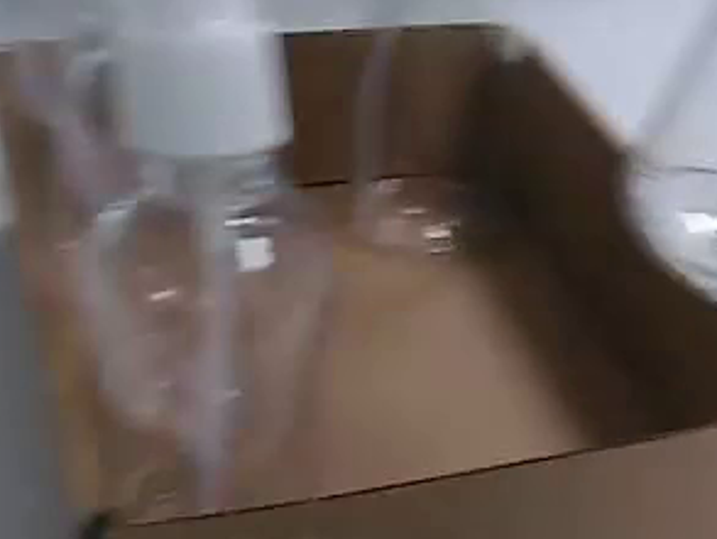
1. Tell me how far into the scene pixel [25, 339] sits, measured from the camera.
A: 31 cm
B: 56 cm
A
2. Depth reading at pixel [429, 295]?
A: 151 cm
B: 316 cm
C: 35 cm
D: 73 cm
C
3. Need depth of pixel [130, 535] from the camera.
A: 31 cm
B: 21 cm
B
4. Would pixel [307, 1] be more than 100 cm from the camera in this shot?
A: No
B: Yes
A
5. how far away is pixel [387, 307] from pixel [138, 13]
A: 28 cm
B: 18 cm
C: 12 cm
B
